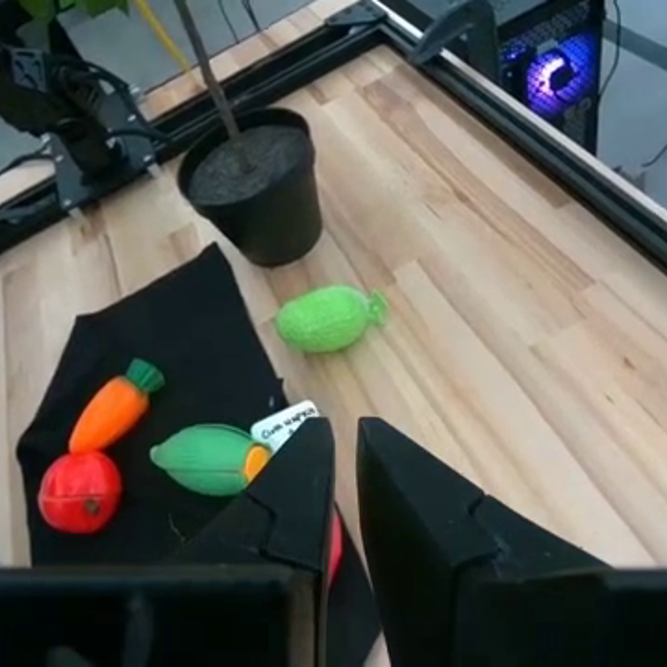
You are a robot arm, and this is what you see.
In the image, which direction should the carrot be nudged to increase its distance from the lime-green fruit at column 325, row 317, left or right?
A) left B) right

A

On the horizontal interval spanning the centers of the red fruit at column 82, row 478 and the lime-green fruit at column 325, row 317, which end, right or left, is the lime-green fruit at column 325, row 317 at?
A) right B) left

A

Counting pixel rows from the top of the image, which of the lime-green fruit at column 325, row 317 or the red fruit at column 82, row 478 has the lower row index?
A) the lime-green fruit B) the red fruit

A

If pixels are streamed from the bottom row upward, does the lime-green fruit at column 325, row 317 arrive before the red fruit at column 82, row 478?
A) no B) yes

A

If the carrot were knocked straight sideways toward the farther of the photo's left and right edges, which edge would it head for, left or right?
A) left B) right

B

